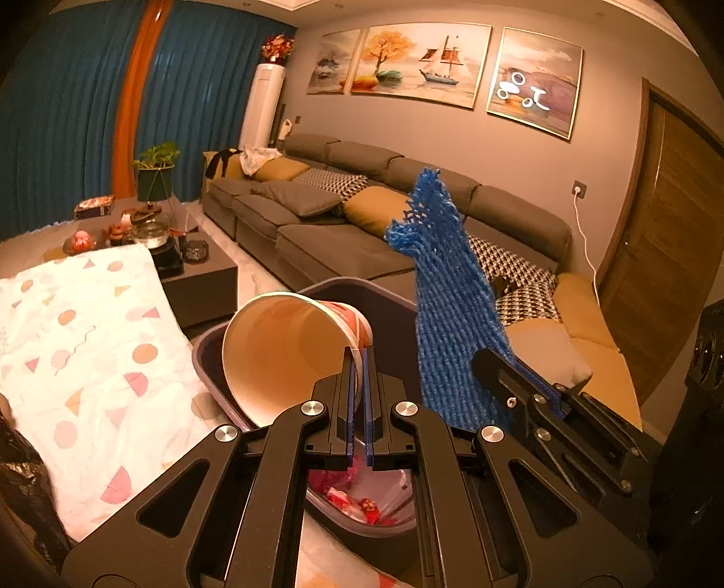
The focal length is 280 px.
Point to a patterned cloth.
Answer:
[82,353]

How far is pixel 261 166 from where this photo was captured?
2.213m

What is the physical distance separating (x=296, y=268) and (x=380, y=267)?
44.6 cm

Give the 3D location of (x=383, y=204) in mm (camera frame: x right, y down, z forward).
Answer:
(147, -507, 1610)

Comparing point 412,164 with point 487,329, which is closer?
point 487,329

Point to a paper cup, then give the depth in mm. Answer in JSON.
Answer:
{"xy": [290, 353], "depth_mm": 158}

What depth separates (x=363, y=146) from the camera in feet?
6.600

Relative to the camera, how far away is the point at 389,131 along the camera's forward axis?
195.7 cm

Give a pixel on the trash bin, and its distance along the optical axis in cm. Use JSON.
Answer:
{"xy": [362, 290], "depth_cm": 35.1}

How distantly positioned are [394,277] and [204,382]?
1.060 m

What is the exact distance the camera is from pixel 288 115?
8.876 feet

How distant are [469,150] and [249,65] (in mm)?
2720

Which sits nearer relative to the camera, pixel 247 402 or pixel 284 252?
pixel 247 402

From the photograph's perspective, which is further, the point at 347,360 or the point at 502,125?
the point at 502,125

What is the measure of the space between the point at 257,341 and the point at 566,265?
5.913 ft

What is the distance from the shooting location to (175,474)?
0.154 ft

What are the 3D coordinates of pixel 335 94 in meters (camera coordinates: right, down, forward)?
(-0.221, -1.890, 2.203)

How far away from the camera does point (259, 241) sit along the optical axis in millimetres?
1628

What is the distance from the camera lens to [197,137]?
234.6 cm

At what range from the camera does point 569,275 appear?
4.031ft
